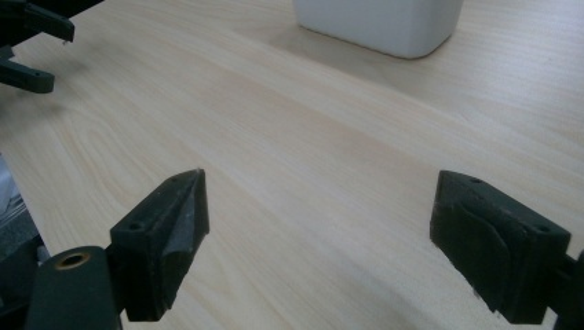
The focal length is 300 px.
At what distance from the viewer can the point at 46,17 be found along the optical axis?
0.304m

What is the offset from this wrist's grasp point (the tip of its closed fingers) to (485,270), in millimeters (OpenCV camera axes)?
(40, 20, -38)

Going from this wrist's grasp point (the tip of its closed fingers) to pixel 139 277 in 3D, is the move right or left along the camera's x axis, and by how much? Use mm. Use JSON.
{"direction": "left", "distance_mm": 42}

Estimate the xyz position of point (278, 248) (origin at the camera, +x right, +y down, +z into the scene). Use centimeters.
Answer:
(-0.7, 4.5, 16.3)

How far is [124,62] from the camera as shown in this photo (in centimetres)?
32.3

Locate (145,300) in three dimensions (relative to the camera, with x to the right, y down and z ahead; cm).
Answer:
(-3.3, 3.0, 6.6)

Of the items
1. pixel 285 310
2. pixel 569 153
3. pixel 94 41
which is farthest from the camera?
pixel 94 41

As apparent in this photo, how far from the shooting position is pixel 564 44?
21.8 centimetres

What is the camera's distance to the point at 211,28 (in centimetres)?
33.4

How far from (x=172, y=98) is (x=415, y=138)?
20.3 cm

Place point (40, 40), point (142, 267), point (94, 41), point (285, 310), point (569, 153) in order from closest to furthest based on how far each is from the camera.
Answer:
point (142, 267) < point (285, 310) < point (569, 153) < point (94, 41) < point (40, 40)

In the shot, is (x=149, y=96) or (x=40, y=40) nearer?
(x=149, y=96)

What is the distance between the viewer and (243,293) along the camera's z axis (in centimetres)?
15.2

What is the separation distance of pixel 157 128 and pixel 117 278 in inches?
7.90

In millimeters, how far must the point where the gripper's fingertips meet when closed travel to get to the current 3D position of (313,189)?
70

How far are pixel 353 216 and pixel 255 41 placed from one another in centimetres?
21.3

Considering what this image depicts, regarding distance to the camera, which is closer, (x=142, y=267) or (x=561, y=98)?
(x=142, y=267)

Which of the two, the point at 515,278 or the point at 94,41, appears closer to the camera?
the point at 515,278

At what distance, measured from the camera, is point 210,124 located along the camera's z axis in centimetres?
23.5

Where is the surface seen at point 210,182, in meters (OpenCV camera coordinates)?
(-0.054, 0.012, 0.200)

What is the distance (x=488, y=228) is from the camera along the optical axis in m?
0.073

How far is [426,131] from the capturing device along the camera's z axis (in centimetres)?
19.3

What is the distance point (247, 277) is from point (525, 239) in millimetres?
126

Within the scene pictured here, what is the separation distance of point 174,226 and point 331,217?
0.356 feet

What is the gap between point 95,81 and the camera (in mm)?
310

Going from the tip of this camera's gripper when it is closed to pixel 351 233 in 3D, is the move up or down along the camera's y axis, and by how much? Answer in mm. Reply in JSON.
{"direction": "down", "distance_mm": 30}

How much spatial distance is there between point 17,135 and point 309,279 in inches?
11.91
